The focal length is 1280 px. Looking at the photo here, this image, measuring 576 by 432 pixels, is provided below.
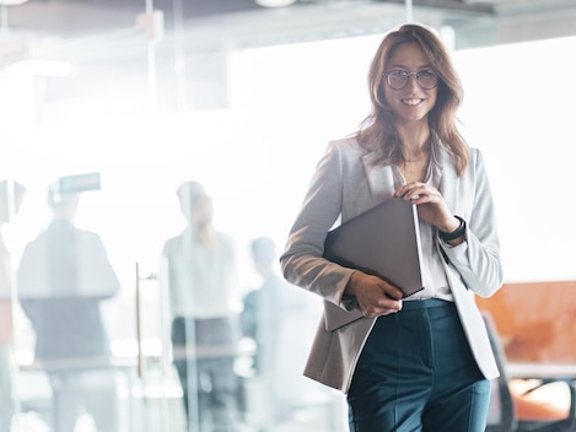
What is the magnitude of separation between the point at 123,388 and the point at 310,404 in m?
0.81

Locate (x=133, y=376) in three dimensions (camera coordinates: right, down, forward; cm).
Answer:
(-62, 64, 518)

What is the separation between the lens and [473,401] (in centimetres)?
246

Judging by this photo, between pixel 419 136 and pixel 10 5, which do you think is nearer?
pixel 419 136

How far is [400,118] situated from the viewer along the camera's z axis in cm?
258

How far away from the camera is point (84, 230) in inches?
205

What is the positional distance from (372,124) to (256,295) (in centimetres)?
247

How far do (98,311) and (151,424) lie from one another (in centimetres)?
50

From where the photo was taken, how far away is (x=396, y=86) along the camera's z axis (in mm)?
2554

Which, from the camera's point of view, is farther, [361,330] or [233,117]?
[233,117]

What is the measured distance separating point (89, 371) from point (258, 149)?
1.19 m

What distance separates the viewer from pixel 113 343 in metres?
5.20

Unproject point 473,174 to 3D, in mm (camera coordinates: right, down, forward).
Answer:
(374, -83, 2580)

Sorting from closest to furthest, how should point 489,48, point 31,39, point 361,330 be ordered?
1. point 361,330
2. point 489,48
3. point 31,39

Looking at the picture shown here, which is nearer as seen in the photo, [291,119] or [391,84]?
[391,84]

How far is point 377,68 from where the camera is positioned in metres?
2.59

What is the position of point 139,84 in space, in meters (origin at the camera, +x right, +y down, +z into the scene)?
(-0.58, -0.52, 5.06)

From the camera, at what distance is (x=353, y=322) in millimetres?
2464

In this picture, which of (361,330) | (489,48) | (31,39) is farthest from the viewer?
(31,39)

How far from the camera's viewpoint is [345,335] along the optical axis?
2.48 meters

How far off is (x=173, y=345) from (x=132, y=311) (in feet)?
0.72

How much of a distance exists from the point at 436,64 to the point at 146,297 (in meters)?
2.74

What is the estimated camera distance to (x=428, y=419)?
2.49 m
